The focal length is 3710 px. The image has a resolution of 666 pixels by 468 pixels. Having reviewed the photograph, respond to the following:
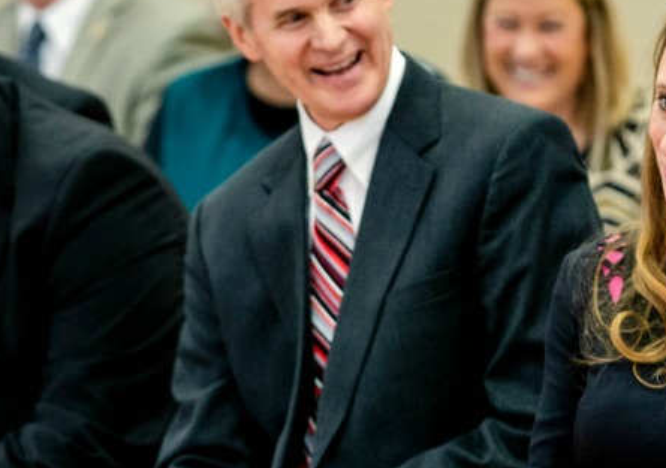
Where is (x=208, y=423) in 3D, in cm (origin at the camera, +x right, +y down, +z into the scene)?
(-21, 32, 618)

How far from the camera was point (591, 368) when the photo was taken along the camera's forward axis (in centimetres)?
519

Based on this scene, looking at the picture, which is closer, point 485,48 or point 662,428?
point 662,428

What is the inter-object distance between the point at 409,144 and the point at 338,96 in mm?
150

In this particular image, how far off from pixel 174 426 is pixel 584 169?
854 mm

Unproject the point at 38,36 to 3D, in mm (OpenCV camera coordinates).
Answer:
(-830, -556, 10469)

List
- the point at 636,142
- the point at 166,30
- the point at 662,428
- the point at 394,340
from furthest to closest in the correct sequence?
1. the point at 166,30
2. the point at 636,142
3. the point at 394,340
4. the point at 662,428

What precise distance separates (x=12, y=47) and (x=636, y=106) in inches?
109

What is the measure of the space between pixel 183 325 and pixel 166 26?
133 inches

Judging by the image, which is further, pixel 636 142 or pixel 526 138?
pixel 636 142

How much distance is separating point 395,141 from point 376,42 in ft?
0.60

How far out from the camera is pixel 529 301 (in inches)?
224

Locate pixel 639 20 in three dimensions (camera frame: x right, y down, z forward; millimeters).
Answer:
(1393, -972, 16923)

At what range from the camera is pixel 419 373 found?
5.76 meters

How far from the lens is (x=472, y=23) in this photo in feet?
28.3

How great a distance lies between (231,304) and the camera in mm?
6142

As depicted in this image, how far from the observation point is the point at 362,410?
5.78m

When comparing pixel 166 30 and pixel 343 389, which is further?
pixel 166 30

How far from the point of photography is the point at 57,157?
22.2ft

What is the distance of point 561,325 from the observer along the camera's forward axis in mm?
5300

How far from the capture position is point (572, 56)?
8410mm

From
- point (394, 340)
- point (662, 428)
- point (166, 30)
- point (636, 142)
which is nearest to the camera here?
point (662, 428)

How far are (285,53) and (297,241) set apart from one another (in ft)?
1.02
